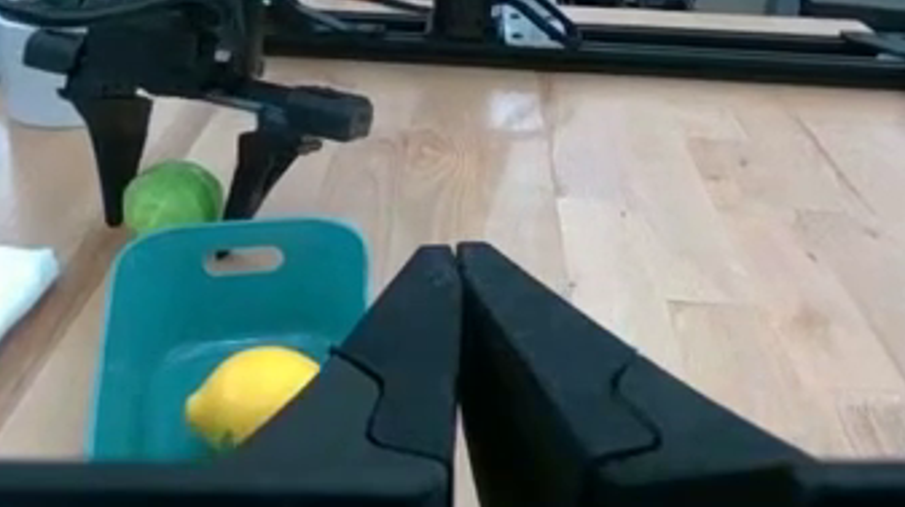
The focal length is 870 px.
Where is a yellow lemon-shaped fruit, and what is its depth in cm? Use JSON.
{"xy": [259, 379], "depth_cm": 32.0}
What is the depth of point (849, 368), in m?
0.390
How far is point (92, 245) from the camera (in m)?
0.479
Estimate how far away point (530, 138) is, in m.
0.605
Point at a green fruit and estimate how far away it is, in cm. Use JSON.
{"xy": [175, 194], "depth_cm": 46.1}
